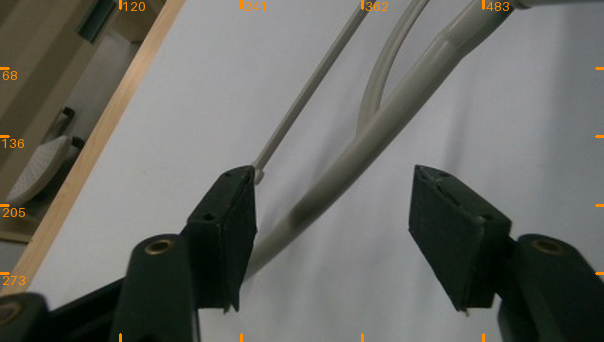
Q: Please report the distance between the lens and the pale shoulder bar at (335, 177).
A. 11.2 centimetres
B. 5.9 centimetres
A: A
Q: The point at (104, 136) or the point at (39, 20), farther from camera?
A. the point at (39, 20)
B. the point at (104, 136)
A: A
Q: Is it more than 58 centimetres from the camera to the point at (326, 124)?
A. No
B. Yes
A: A
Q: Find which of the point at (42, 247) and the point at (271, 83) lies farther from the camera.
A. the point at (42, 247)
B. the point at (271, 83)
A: A
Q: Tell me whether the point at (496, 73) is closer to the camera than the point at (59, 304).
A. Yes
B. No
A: A
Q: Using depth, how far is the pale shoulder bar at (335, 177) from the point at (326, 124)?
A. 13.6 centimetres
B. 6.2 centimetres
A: A
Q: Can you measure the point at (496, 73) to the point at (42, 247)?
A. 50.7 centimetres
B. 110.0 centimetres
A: A
